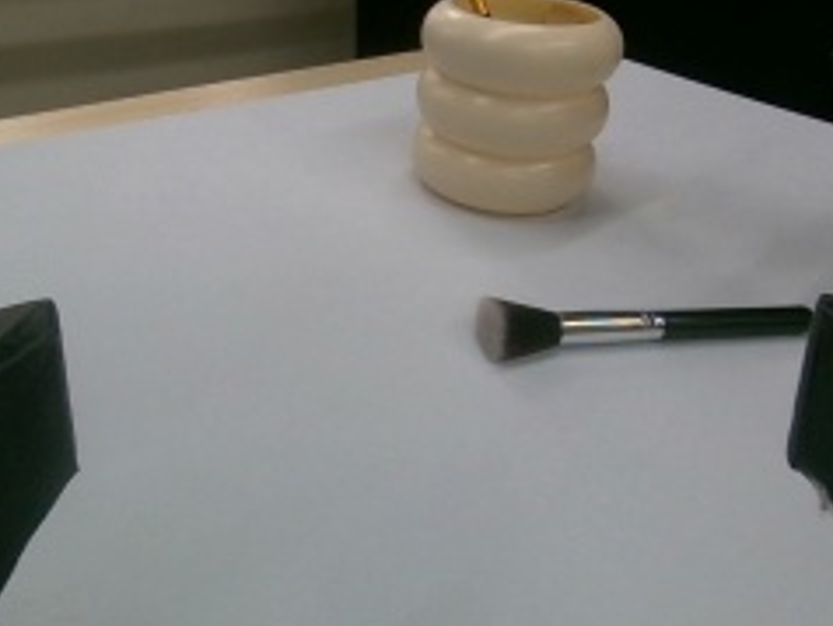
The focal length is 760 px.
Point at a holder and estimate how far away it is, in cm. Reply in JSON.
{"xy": [519, 103], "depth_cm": 36.7}
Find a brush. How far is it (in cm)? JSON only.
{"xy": [635, 326], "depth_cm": 30.3}
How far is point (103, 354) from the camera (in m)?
0.283
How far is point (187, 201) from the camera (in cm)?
39.4
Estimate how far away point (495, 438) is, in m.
0.256
